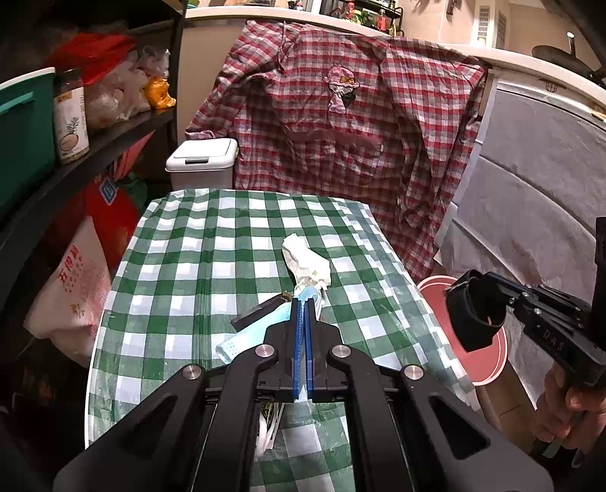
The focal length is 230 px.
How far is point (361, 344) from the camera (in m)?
0.260
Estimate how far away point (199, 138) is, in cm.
66.2
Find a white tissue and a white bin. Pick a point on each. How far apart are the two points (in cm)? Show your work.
White tissue: at (310, 268), depth ≈ 29.8 cm
White bin: at (200, 163), depth ≈ 53.7 cm
Offset across the image ≈ 36.9 cm
Depth offset = 53.7 − 29.8 = 23.9 cm
Total distance = √(offset across the image² + depth offset²) = √(36.9² + 23.9²) = 44.0 cm
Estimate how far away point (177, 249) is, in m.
0.327
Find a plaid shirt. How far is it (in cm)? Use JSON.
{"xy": [375, 122], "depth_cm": 60.3}
